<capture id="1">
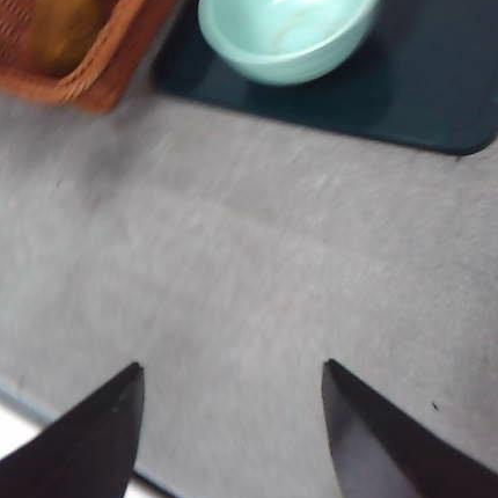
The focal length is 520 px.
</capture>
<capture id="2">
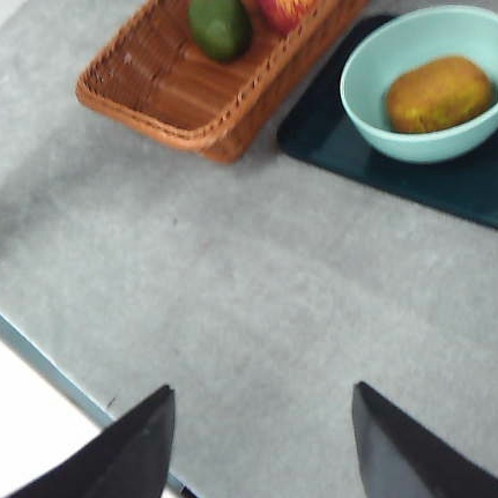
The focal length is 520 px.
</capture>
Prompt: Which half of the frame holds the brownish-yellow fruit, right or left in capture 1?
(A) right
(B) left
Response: B

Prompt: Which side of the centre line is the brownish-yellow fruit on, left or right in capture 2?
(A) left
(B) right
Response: B

